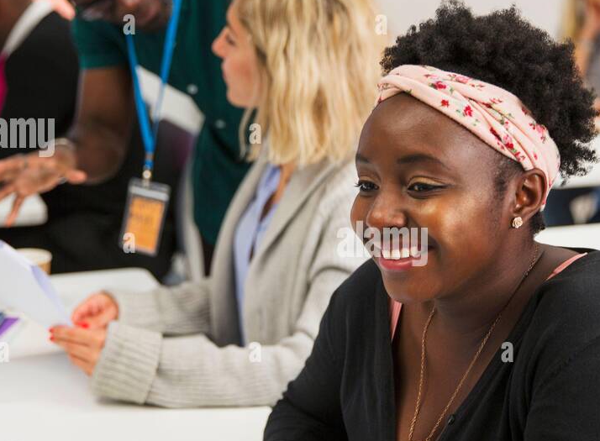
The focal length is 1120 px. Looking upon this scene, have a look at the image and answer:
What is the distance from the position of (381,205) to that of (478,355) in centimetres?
24

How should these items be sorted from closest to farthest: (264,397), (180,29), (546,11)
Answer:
1. (264,397)
2. (180,29)
3. (546,11)

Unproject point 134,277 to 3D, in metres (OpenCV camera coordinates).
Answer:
(-0.37, 0.13, 2.54)

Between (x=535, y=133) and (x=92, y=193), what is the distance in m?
2.37

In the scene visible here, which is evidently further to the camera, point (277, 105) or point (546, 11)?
point (546, 11)

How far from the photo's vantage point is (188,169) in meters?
3.17

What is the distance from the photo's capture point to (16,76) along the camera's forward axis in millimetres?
3416

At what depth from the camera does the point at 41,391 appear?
6.22 feet

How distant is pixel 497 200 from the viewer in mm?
1221

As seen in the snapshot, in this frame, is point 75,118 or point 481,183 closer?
point 481,183

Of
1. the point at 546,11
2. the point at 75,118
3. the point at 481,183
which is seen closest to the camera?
the point at 481,183

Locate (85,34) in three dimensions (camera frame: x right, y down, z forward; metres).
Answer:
(-0.51, -0.45, 2.76)

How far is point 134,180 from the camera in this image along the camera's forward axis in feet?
10.7

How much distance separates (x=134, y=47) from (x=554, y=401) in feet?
5.85

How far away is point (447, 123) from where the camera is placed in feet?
3.95

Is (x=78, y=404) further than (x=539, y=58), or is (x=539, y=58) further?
(x=78, y=404)

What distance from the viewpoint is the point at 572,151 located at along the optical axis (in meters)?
1.32

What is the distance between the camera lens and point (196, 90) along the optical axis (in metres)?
2.74

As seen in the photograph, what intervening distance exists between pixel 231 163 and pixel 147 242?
0.41 meters

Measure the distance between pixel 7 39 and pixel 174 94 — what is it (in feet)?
3.66

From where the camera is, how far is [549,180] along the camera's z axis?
4.11 ft

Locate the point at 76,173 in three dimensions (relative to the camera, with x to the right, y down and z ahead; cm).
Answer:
(-50, -10, 255)

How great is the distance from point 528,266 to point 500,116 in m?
0.20
